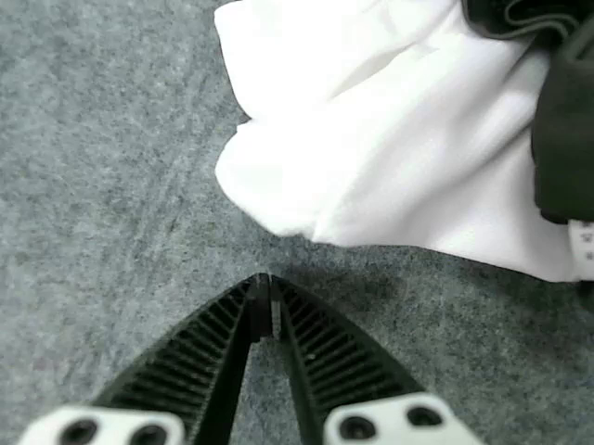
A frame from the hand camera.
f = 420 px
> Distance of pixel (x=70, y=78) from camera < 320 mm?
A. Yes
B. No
A. Yes
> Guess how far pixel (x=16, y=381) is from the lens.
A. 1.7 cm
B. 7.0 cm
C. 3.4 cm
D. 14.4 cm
D. 14.4 cm
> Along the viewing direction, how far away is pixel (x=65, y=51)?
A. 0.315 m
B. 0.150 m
B. 0.150 m
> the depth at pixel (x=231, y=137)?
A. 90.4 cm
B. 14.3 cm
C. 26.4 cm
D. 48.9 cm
B. 14.3 cm
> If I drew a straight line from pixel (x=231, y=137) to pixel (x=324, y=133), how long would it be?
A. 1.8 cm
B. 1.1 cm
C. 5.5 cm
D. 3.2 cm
D. 3.2 cm
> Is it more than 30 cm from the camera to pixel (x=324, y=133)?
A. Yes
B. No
B. No
